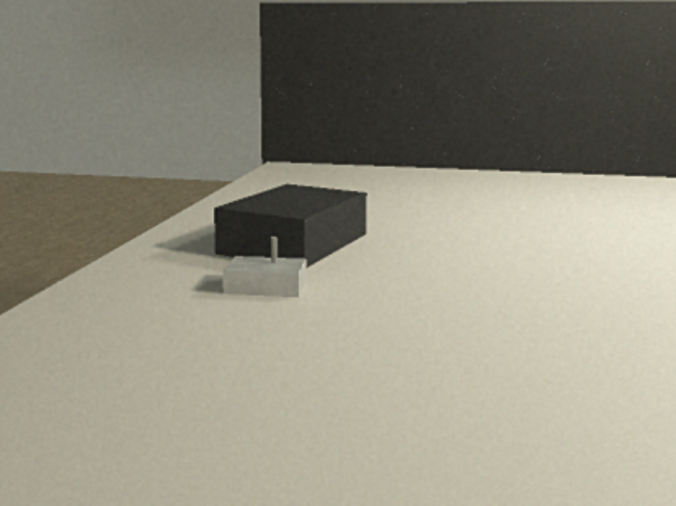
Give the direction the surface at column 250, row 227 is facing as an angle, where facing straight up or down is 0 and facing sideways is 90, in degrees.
90

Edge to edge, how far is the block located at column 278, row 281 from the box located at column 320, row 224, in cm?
3

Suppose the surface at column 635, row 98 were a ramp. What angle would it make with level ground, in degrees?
90

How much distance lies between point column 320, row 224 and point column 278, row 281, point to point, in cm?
11

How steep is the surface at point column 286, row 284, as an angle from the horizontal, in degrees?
90

